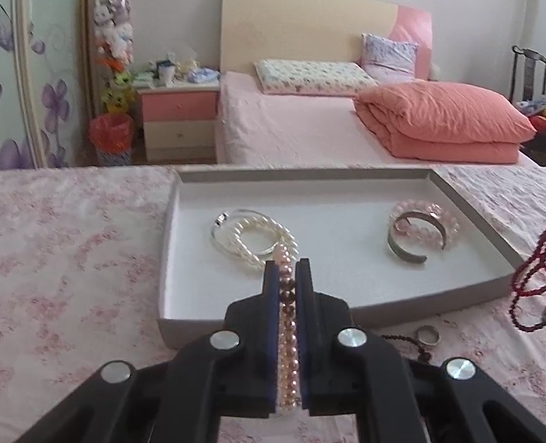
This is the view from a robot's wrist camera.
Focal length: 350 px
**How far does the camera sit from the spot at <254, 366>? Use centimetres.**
7.4 cm

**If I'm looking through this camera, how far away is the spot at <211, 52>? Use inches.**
80.4 in

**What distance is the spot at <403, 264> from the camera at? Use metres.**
0.327 m

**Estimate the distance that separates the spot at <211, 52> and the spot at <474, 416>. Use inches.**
91.3 in

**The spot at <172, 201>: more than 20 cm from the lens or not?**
yes

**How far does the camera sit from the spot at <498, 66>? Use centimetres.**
241.0 cm

